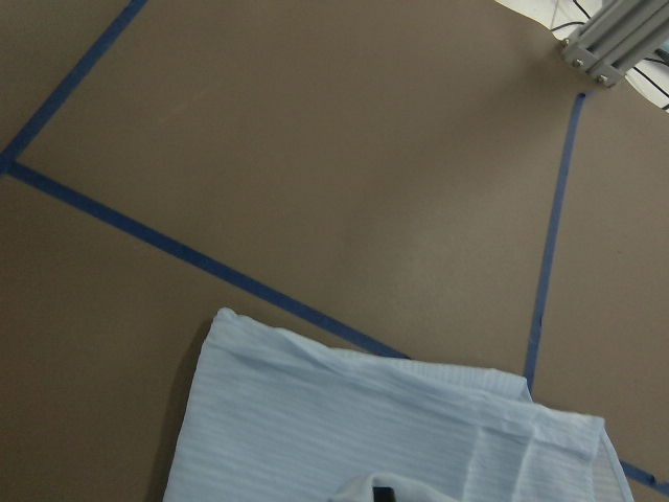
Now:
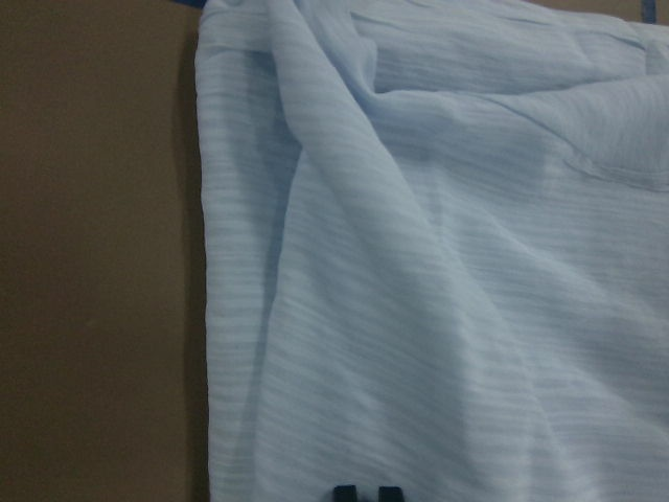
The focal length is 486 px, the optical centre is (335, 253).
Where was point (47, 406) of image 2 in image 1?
out of view
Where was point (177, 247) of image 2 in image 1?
[159, 429]
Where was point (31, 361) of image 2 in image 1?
[47, 480]
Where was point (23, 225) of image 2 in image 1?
[76, 392]
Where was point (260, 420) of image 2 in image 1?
out of view
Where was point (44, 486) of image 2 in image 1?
out of view
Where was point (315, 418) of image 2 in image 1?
out of view
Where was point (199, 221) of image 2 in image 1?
[178, 416]
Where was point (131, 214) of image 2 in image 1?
[139, 401]
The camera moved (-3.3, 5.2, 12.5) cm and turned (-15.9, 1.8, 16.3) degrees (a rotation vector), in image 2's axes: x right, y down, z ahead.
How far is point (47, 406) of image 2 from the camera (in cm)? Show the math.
Same point in image 1: out of view, so can't triangulate
Depth by eye ~ 16.3 cm
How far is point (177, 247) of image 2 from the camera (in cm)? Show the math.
Same point in image 1: (159, 429)
Lens distortion: small
With the camera's turn undone = (159, 429) rotated by (15.9, -1.8, -16.3) degrees = (190, 331)
Disparity in y = 331 - 247 = 84 px
Pixels from centre = 331 - 253 = 78 px
Depth = (focal length * move down - pixels from centre * move ahead) / disparity = (486 * 5.2 - 78 * 12.5) / 84 = (2527.2 - 975) / 84 = 1552.2 / 84 = 18.5 cm
